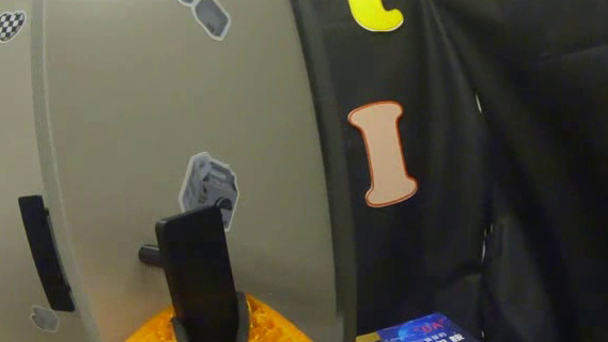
Please determine how far apart the point at (438, 207) and the point at (458, 260) are. Give it in millimetres. Leave out the unit. 202
Which one is more in the foreground, the point at (496, 49) or the point at (421, 184)? point at (496, 49)
The point at (41, 227) closer than the point at (415, 284)? (Y/N) Y
what depth is the point at (458, 260) at
Give it in millimetres. Leave out the unit. 971
